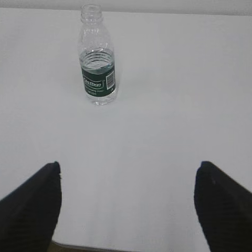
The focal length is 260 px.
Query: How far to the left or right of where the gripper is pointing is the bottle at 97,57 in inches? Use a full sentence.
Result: To be in line with the bottle at 97,57, the fingertips should slide 1.6 in to the left.
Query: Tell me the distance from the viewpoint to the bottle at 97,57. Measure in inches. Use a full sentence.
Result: The bottle at 97,57 lies at roughly 16.0 in from the camera.
